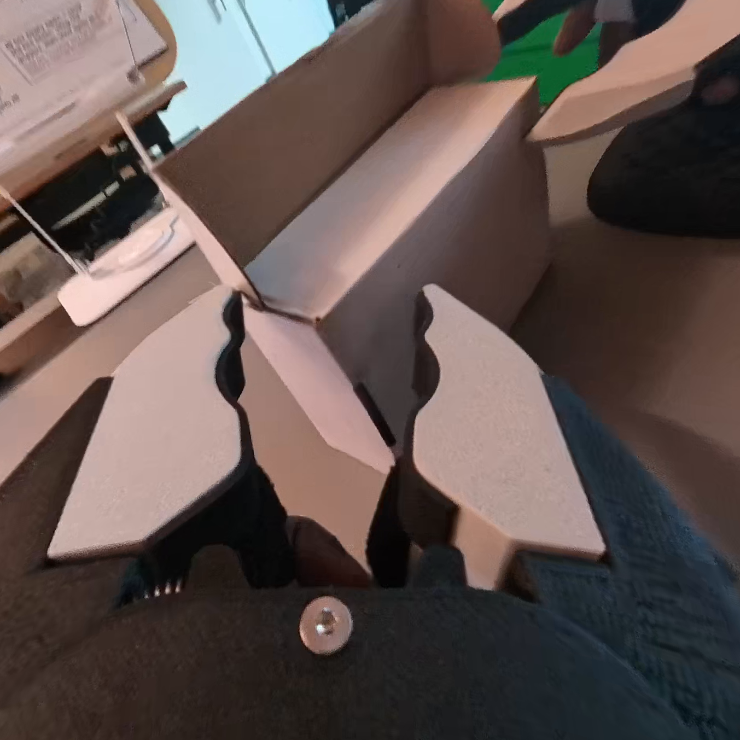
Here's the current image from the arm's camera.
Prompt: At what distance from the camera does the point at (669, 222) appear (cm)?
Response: around 23.7cm

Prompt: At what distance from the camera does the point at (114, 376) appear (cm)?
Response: around 8.9cm

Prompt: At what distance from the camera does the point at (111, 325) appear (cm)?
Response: around 41.8cm

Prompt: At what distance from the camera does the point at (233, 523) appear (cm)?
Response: around 7.3cm

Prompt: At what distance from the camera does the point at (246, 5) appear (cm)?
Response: around 399.4cm

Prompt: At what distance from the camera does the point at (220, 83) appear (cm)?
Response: around 410.4cm

